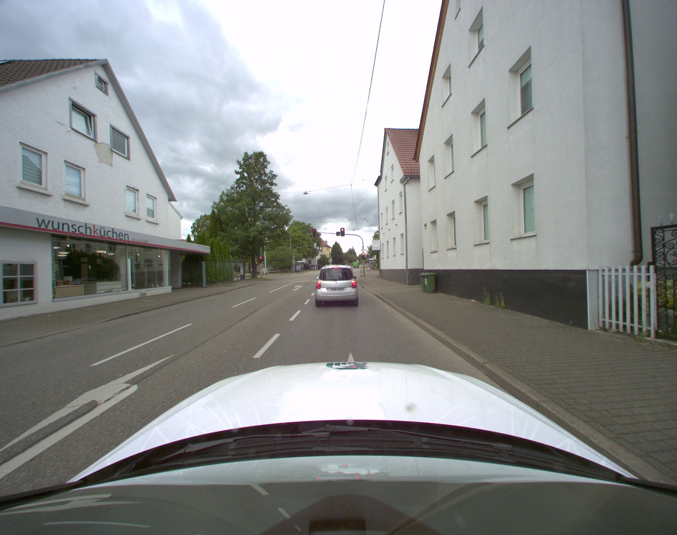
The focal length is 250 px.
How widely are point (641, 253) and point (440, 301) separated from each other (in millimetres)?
5127

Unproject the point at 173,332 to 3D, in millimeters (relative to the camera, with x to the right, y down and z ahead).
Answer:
(-4204, 1628, 6260)

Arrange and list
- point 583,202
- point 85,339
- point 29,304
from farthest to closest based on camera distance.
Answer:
1. point 29,304
2. point 85,339
3. point 583,202

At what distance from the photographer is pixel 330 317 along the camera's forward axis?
749cm

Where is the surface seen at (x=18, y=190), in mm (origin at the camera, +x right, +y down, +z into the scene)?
(-11257, -2596, 8773)

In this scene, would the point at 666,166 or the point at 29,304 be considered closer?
the point at 666,166

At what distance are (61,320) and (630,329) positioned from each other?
15.0 metres

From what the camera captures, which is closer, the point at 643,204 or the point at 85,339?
the point at 643,204

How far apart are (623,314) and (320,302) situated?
7.98 metres

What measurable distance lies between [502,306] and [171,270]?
23.4 metres

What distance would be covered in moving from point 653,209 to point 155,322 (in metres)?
12.6

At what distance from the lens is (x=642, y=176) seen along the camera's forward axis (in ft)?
16.4

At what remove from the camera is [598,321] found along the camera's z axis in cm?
491

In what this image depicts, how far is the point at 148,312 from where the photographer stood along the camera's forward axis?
1006 centimetres

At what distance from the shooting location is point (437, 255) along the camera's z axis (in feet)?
39.0

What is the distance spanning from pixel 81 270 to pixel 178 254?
589cm

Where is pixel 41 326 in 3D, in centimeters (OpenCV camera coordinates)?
(-889, 178, 748)

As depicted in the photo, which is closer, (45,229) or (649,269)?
(649,269)

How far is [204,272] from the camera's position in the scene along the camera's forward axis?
70.2 ft

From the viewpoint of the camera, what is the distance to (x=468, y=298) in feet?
30.1

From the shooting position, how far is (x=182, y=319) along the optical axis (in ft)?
26.4

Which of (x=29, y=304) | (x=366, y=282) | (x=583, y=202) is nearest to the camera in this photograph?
(x=583, y=202)

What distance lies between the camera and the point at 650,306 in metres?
4.10
